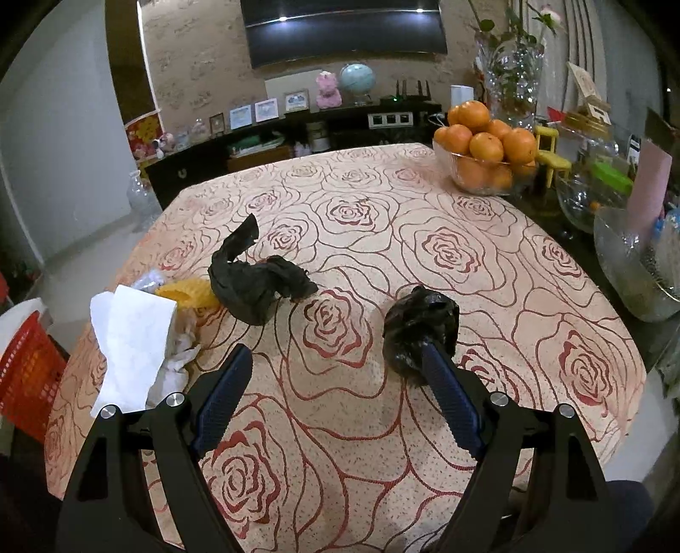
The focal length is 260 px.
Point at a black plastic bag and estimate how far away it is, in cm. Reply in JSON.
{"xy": [423, 315], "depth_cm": 14.0}
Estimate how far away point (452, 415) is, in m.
0.079
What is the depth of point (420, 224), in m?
0.300
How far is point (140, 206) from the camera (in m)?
1.451
